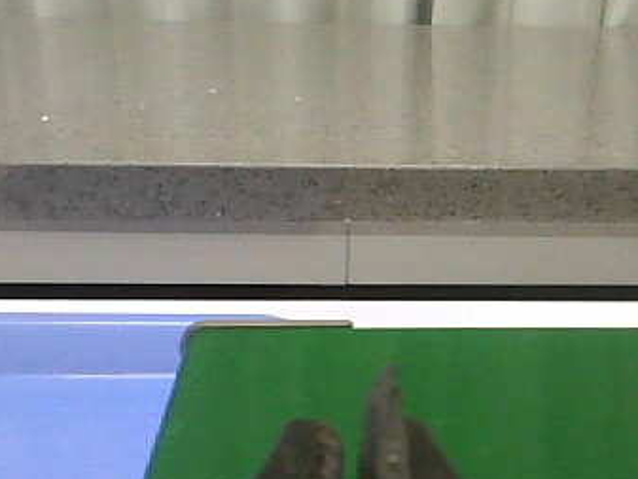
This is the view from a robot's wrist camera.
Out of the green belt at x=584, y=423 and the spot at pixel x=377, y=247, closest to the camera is the green belt at x=584, y=423.
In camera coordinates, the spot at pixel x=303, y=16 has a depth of 115.4 cm.
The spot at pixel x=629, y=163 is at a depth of 59.9 cm.
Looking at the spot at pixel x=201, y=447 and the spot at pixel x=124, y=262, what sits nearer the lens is the spot at pixel x=201, y=447.
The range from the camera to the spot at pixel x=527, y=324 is 59.8 cm.
